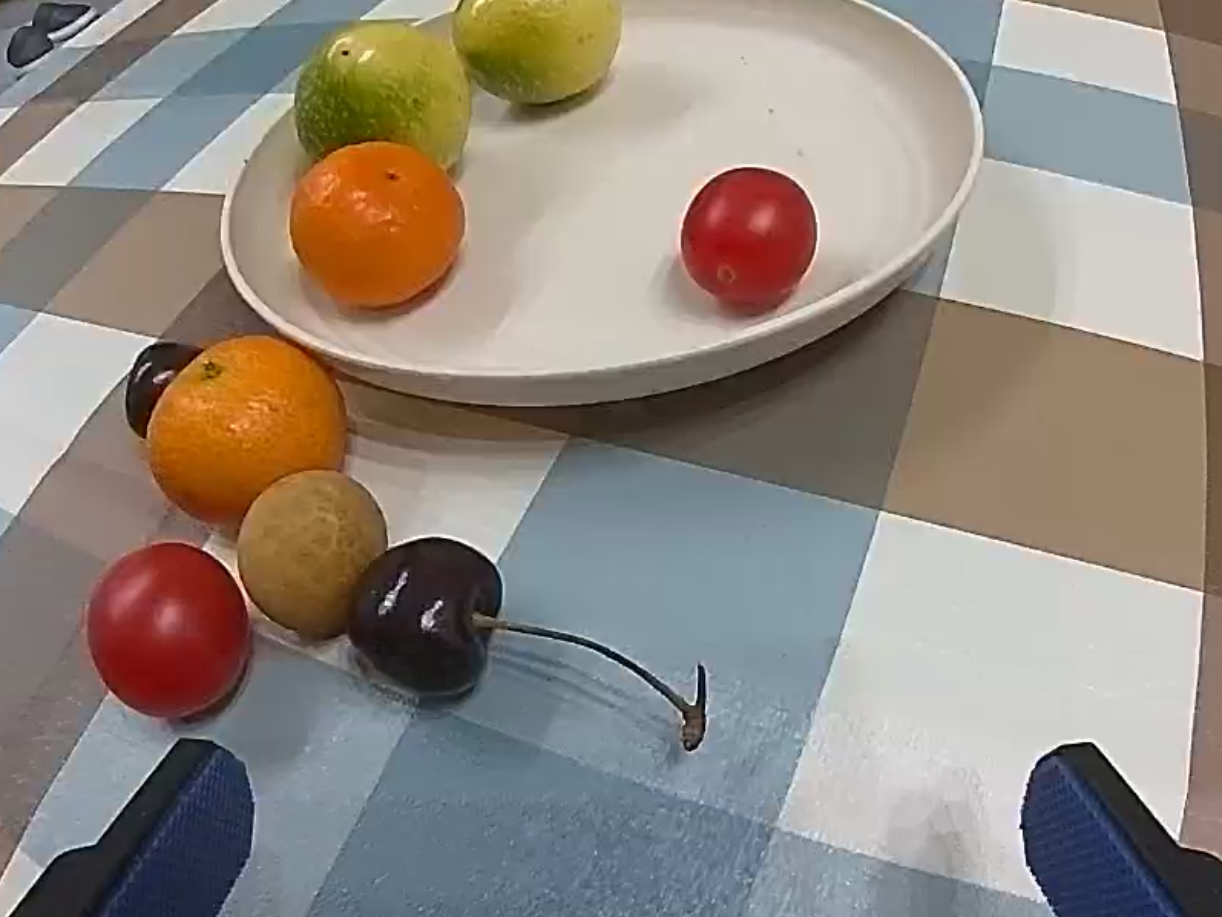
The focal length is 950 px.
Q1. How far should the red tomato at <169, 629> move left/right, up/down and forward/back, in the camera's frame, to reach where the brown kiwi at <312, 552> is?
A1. right by 2.4 cm, then up by 1.3 cm, then forward by 0.9 cm

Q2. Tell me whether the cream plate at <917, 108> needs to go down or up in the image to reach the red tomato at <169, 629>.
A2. down

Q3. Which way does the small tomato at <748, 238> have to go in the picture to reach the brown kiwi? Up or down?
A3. down

